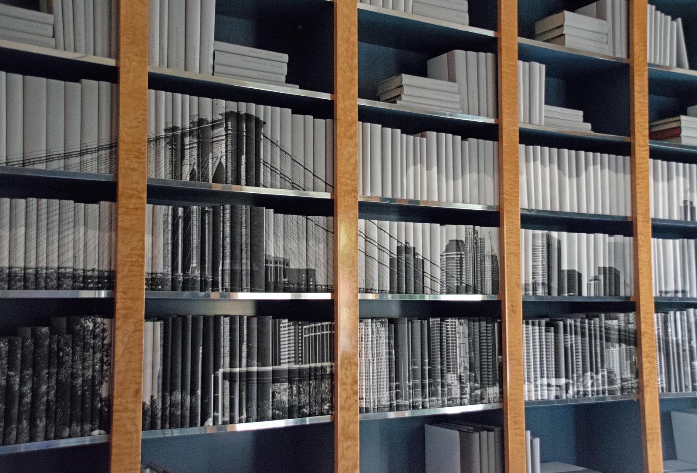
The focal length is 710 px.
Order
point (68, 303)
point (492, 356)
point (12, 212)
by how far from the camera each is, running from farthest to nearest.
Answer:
point (492, 356)
point (68, 303)
point (12, 212)

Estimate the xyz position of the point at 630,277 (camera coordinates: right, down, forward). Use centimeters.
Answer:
(115, 17, 289)

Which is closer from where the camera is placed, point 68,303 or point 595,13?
point 68,303

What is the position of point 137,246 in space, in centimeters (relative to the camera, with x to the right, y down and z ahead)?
(-59, 3, 198)

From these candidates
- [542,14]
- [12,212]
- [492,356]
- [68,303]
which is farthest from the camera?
[542,14]

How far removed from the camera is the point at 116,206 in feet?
6.51

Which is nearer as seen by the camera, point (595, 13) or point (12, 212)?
point (12, 212)

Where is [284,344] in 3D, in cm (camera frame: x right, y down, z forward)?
(-20, 34, 222)

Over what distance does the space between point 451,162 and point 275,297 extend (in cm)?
85

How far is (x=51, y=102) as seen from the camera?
6.33ft

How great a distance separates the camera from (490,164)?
2.64 m

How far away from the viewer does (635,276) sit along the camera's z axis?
2.88 metres

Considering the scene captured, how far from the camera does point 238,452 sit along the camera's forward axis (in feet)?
8.01

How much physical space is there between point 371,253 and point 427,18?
2.86 ft

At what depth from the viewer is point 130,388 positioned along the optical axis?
1941mm

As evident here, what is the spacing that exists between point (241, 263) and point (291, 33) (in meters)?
0.97

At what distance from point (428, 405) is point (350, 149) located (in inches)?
36.2

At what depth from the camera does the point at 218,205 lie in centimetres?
231

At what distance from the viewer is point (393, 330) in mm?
2408

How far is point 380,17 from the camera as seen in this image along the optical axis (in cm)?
248

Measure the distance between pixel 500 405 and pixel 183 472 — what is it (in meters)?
1.14

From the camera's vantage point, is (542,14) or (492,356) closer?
(492,356)

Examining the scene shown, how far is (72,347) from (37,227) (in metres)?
0.33
